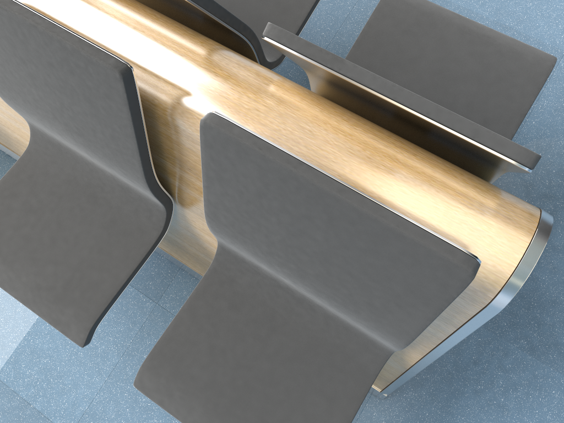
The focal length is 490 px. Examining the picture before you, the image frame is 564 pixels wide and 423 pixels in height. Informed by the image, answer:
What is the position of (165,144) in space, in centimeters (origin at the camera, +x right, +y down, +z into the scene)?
(-25, -15, 107)

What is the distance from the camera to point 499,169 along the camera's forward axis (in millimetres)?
1006

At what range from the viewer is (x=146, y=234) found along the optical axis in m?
1.30

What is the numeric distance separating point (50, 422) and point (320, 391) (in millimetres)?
979

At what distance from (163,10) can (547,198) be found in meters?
1.31

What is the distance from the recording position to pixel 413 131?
3.62 ft

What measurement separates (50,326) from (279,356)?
92 centimetres

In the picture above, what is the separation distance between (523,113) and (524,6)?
751 mm

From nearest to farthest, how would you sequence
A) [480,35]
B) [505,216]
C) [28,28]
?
[505,216]
[28,28]
[480,35]

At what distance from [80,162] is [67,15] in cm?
44

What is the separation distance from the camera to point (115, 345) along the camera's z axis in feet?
5.31

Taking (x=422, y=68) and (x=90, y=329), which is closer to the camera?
(x=90, y=329)

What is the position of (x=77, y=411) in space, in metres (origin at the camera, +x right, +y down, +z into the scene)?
(-0.66, 0.65, 1.58)

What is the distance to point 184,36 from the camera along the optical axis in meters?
0.98

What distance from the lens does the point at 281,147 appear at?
78 centimetres

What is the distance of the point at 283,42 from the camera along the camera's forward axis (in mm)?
820

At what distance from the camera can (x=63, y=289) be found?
126cm

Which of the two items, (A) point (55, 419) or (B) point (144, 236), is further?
(A) point (55, 419)

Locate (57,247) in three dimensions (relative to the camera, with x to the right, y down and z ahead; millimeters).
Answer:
(-598, 96, 1299)

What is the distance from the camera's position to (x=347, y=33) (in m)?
1.81

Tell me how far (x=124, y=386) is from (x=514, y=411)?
3.95 ft

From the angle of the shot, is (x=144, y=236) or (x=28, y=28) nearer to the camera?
(x=28, y=28)

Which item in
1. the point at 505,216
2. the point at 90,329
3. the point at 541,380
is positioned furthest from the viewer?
the point at 541,380
